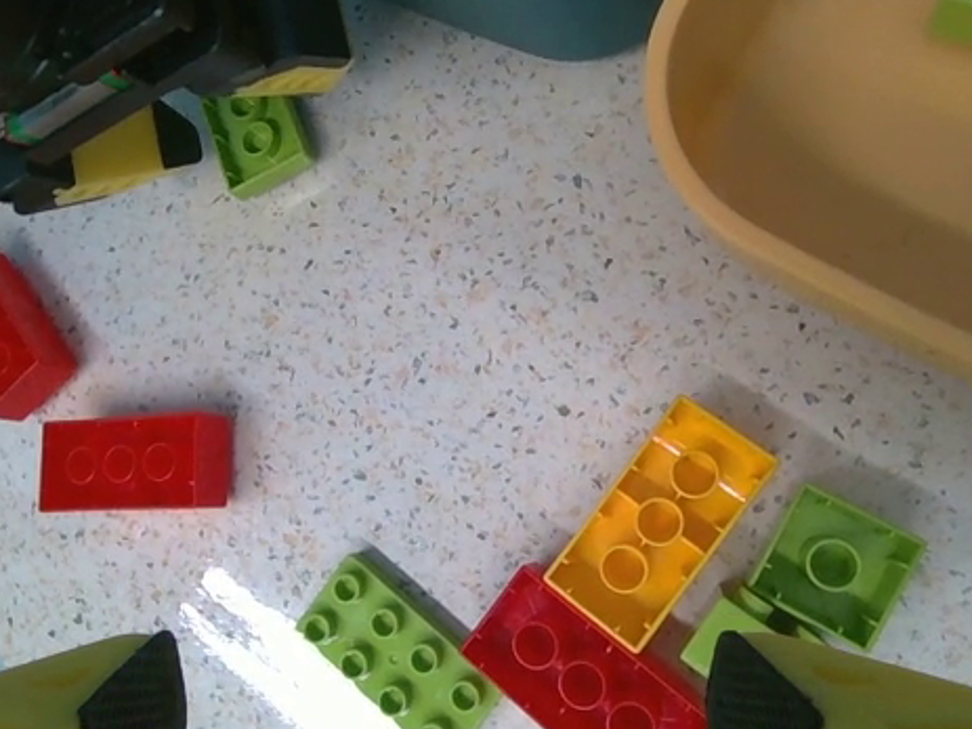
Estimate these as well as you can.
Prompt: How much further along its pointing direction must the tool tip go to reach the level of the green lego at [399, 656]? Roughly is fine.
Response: around 12 centimeters

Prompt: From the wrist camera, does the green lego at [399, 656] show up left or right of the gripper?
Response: left

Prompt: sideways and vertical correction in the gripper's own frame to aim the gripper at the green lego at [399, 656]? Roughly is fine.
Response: 1 centimeter left, 12 centimeters down

